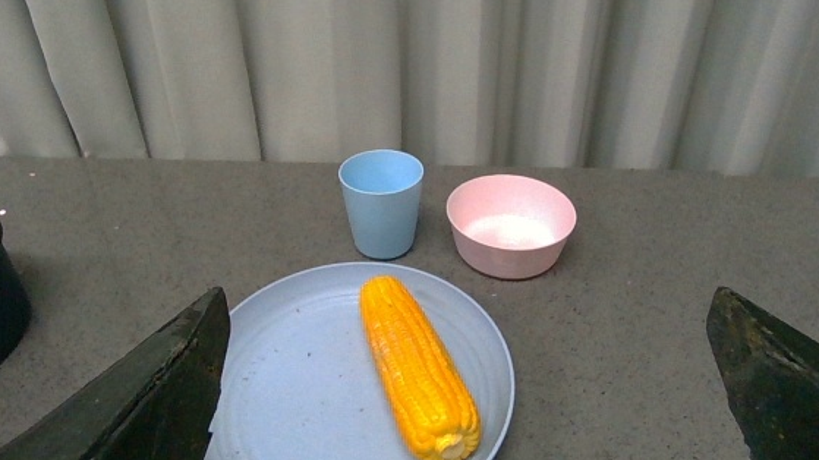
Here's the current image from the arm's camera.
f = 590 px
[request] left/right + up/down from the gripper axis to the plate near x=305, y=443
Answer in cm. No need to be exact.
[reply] 8 cm left, then 28 cm down
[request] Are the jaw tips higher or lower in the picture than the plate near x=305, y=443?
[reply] higher
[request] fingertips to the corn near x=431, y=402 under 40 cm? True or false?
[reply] true
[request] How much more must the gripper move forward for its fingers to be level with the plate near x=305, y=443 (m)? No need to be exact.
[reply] 0.17 m
